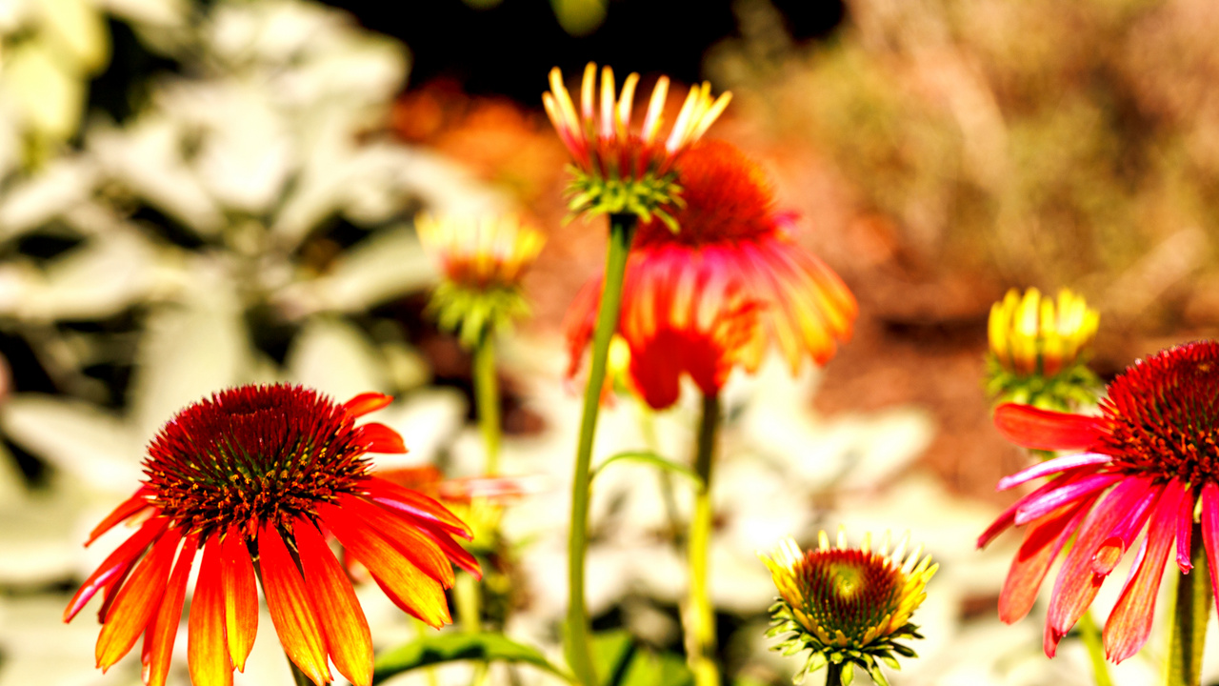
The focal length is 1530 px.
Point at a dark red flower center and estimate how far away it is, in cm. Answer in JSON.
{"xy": [253, 458], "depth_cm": 30.2}
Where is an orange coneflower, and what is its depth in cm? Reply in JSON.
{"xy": [269, 535], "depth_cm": 30.3}
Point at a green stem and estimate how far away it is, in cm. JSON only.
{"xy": [582, 497], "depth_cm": 35.4}
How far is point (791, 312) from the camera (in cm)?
44.7
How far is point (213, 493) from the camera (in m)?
0.304
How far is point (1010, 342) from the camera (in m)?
0.397
